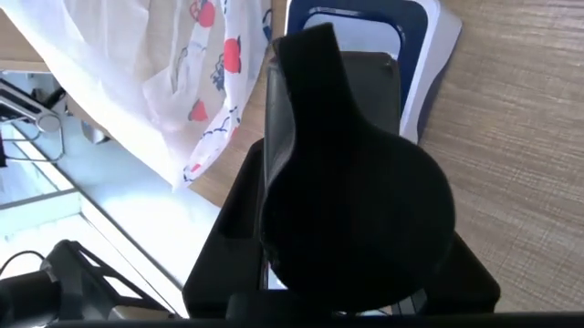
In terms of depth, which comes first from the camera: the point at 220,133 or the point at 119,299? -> The point at 220,133
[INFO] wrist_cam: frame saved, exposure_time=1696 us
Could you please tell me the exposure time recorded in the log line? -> 1696 us
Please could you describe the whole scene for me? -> A dark, rounded black shape fills the centre of the view, in front of a white and dark blue object on a brown wood-grain surface. To the upper left lies a pale, translucent plastic bag printed with red fruit-like shapes and blue markings. Beyond the edge of the surface, the lower left shows a bright, pale area with some black equipment.
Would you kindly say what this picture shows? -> A large black object, probably part of the gripper, blocks the middle of a view of a wood-grain surface with a white and blue item and a printed plastic bag on it.
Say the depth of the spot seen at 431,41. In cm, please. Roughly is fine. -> 15 cm
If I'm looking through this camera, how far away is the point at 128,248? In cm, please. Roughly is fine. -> 205 cm
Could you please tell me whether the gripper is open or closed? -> It's hard to tell from this view
